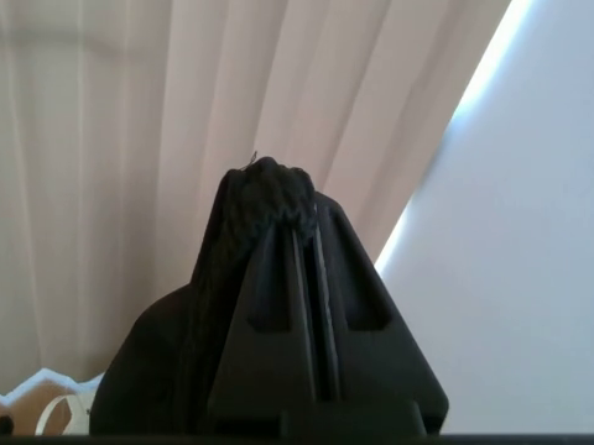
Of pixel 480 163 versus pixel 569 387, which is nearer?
pixel 569 387

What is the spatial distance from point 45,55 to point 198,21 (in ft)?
0.857

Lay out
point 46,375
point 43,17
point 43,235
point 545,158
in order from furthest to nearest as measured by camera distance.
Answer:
point 46,375, point 43,235, point 545,158, point 43,17

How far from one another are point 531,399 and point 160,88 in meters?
0.863

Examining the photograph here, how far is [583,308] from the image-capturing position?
0.666 m

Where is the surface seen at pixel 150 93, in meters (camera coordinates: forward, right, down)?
(0.720, -0.269, -0.237)

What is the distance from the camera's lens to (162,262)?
979mm

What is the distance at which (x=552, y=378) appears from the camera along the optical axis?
2.299 feet

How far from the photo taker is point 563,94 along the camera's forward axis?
2.337 feet

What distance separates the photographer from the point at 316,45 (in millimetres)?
741

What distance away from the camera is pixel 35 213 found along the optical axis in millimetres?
839

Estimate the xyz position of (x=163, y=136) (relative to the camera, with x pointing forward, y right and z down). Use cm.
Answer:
(77.7, -26.3, -16.9)

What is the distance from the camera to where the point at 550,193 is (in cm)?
72.7

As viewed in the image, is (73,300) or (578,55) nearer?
(578,55)

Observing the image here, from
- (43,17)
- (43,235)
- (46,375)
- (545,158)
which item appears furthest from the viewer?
(46,375)

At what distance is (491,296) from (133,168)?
76.3 cm

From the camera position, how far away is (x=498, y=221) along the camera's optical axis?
0.817 metres

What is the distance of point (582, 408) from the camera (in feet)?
2.161

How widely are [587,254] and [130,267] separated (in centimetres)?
91.8

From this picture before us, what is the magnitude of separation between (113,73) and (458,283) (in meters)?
0.808

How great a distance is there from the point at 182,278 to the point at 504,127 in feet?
2.631

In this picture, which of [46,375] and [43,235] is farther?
[46,375]

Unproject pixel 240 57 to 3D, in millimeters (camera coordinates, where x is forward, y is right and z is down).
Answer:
(719, -103, -297)
